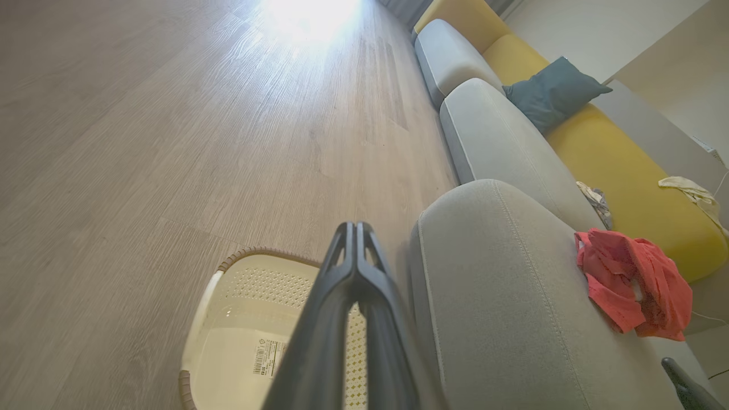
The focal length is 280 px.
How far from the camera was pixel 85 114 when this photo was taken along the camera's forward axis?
0.52 m

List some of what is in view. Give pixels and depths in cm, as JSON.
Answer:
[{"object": "seat", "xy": [501, 295], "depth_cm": 48.9}, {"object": "dark teal pillow", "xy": [550, 90], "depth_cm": 164.0}]

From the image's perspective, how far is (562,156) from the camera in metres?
1.52

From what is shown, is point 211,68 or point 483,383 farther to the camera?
point 211,68

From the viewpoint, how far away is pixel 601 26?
202.8 cm

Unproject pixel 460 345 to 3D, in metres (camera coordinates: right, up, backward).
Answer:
(0.180, -0.273, -0.506)

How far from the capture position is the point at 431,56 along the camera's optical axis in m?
2.09

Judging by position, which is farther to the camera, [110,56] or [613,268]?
[110,56]

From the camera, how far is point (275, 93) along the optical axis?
3.002 feet

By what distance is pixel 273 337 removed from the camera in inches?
18.99

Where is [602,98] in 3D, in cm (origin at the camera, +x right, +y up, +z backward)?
(157.7, 64.9, -177.3)

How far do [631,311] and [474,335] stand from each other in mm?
266

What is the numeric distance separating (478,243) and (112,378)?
2.059 ft

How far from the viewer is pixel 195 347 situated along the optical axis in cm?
29.4

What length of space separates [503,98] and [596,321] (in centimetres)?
140.0

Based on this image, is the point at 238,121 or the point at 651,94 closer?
the point at 238,121

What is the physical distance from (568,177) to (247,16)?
59.24 inches

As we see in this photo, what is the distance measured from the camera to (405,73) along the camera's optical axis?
6.318 ft
